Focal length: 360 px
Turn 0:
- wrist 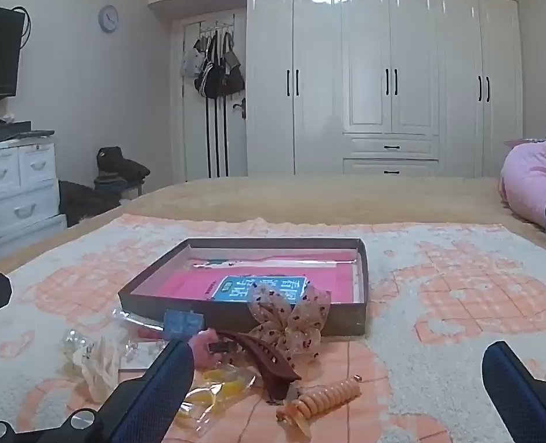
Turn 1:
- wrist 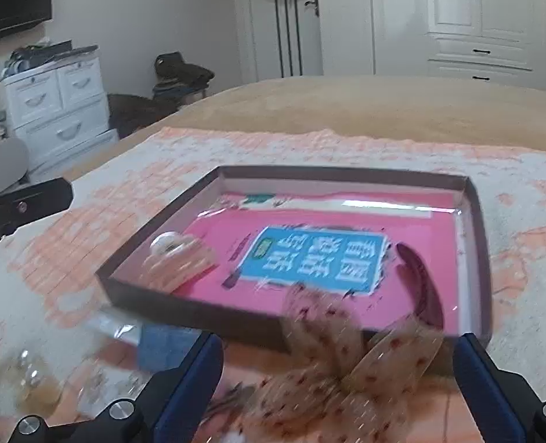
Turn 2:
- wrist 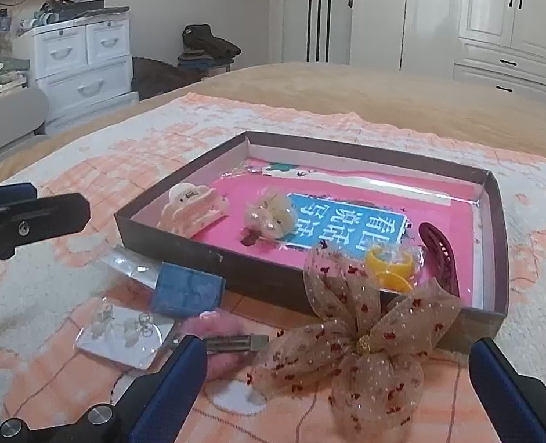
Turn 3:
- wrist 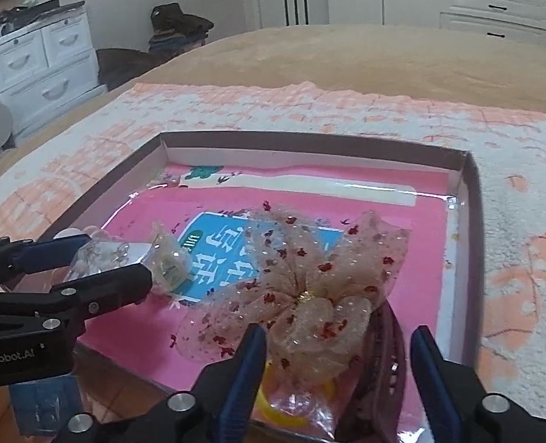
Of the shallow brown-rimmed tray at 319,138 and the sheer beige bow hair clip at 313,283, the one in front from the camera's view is the sheer beige bow hair clip.
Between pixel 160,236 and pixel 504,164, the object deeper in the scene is pixel 504,164.
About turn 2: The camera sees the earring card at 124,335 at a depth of 19.9 centimeters.
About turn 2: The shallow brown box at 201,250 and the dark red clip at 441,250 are 17.0 centimeters apart.
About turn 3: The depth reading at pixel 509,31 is 176.5 centimeters.
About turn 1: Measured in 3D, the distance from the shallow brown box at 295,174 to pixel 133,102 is 162.0 centimeters.
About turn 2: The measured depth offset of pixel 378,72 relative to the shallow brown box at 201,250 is 117.2 centimeters.
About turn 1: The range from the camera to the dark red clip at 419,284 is 22.7 centimeters.
